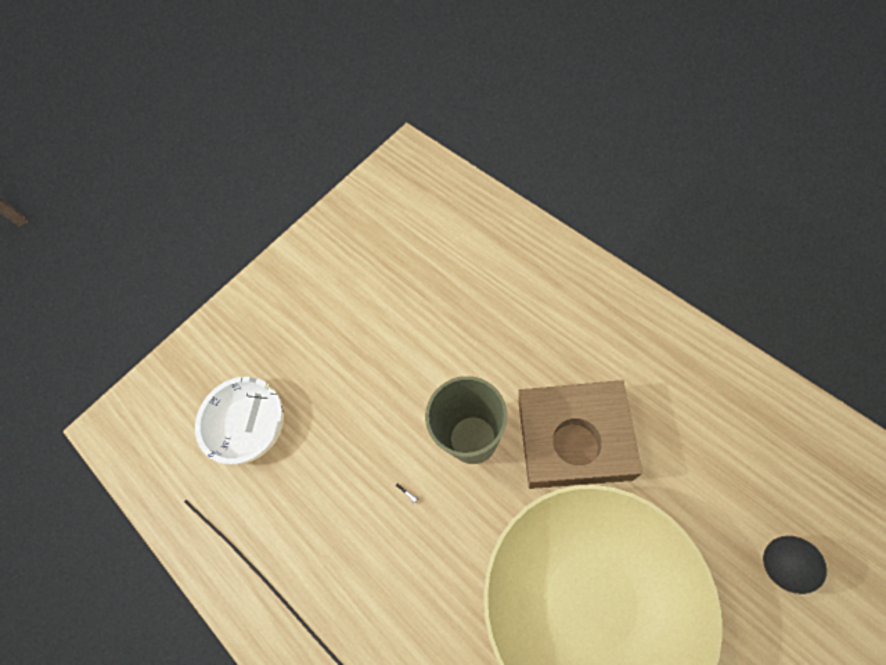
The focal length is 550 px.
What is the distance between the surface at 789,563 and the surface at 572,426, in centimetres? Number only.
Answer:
19.1
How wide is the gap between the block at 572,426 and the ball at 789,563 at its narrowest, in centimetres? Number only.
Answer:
10.9
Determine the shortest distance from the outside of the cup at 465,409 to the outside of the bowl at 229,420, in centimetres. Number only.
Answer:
15.6
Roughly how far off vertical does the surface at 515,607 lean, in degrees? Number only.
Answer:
48
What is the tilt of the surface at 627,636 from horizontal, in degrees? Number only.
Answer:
3
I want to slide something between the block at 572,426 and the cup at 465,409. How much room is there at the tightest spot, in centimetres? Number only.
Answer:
1.9
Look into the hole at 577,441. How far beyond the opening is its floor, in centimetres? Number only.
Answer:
2.3
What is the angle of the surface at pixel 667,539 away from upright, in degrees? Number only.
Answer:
33
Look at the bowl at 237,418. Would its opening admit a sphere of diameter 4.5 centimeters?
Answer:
Yes.
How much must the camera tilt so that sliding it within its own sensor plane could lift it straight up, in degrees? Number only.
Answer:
65
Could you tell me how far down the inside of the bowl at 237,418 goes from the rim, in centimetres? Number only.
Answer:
2.1
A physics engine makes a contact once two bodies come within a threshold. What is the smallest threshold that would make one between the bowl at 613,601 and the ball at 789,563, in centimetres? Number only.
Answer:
5.5
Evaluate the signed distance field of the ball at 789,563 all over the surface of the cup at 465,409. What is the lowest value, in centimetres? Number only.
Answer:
22.7
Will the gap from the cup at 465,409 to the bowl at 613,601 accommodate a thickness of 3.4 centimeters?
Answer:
Yes.
